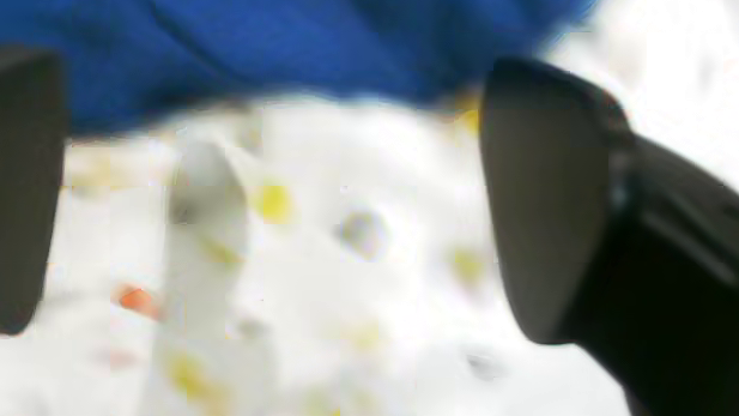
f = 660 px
[request] Tell me if point x=76, y=289 is nearer to the camera than 300 millimeters. Answer yes or no.
[reply] yes
[request] Now determine: point x=671, y=410 or point x=211, y=113, which is farther from the camera?
[reply] point x=211, y=113
[request] What depth does the camera see point x=613, y=90 at? Roughly is fine.
[reply] 175 millimeters
[request] please estimate depth for point x=254, y=83
Roughly is fine.
[reply] 171 millimeters
[request] So how far away from us is point x=424, y=312 in this picture? Roughly is fine.
[reply] 179 millimeters
[request] what depth is point x=271, y=205 at
Roughly is fine.
[reply] 176 millimeters
